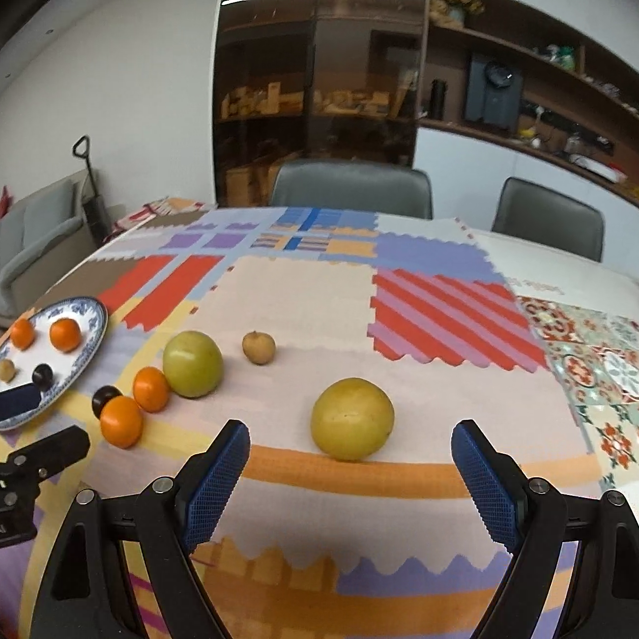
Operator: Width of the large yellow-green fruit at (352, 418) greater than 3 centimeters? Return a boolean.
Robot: true
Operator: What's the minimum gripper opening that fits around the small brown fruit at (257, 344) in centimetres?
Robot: about 2.8 centimeters
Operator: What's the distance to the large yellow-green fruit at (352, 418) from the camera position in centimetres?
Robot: about 16.1 centimeters
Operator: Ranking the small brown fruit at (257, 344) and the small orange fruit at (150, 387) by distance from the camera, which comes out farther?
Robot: the small brown fruit
